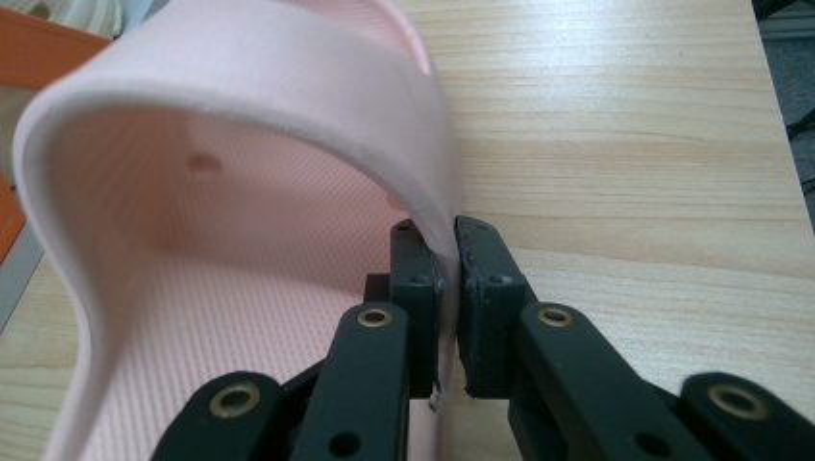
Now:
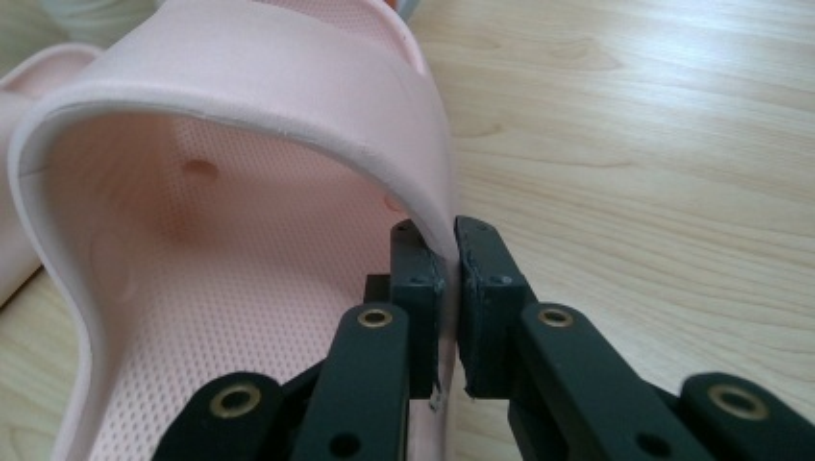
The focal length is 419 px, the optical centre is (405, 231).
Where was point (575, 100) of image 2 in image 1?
[255, 294]
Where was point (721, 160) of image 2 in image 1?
hidden
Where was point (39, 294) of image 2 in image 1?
out of view
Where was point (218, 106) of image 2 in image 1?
moved
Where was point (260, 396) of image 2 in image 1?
on the gripper
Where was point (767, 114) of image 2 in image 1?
hidden
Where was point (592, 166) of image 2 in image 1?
hidden
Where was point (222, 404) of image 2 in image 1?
on the gripper
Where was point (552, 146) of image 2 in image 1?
hidden
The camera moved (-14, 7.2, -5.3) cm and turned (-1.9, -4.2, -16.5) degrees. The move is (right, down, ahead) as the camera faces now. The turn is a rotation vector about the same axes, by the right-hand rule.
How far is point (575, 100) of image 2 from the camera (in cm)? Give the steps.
Same point in image 1: (255, 294)
Lens distortion: small
Without the rotation = (255, 294) rotated by (1.9, 4.2, 16.5) degrees = (279, 239)
Parallax in x = 279 - 575 = -296 px
Pixels from centre = 279 - 405 = -126 px
Depth = (focal length * move right - pixels from centre * move ahead) / parallax = (419 * (-14) - (-126) * (-5.3)) / (-296) = (-5866 - 667.8) / (-296) = -6533.8 / (-296) = 22.1 cm
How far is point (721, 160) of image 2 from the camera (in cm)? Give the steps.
Same point in image 1: hidden, so can't triangulate
Depth by eye ~ 19.2 cm
